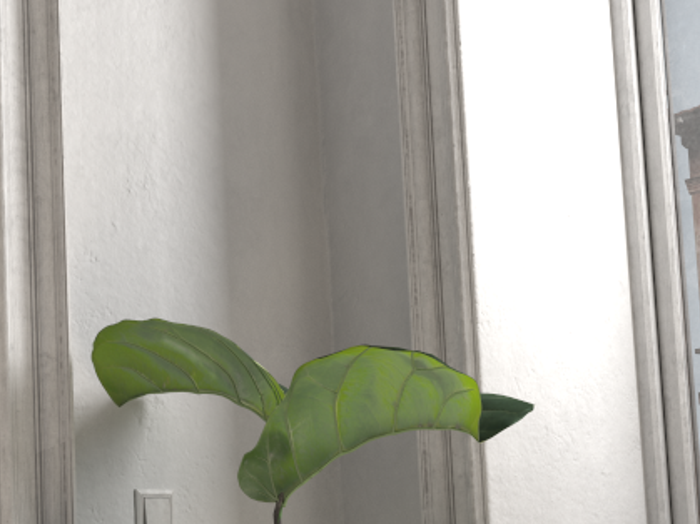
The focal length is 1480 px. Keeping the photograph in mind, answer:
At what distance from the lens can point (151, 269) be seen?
2.54 metres

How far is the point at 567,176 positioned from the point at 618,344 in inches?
13.2

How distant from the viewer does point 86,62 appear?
99.8 inches

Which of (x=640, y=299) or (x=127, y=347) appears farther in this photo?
(x=640, y=299)

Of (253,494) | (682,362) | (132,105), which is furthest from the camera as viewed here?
(682,362)

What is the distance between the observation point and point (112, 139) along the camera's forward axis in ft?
8.33

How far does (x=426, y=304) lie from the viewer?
2600 mm

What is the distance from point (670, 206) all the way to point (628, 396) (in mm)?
379

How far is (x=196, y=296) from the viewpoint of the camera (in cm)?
260

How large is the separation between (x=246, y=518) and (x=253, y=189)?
60 centimetres

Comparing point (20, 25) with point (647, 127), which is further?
point (647, 127)

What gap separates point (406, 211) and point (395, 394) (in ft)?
2.19

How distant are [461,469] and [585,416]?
31cm

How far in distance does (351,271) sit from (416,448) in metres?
0.38

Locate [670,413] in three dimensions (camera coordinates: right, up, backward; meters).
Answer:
(0.61, -0.29, -2.82)

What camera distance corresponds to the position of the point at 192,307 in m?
2.59

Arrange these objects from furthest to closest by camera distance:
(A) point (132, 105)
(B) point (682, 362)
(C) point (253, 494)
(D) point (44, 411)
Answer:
(B) point (682, 362) > (A) point (132, 105) > (D) point (44, 411) > (C) point (253, 494)

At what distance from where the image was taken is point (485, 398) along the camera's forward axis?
6.73 ft

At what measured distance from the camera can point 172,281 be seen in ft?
8.44

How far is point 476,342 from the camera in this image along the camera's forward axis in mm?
2546

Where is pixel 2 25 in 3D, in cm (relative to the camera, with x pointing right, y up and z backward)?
(-56, 37, -242)

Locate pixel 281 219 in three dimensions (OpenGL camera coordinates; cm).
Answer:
(-13, 8, -278)

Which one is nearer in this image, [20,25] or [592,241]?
[20,25]
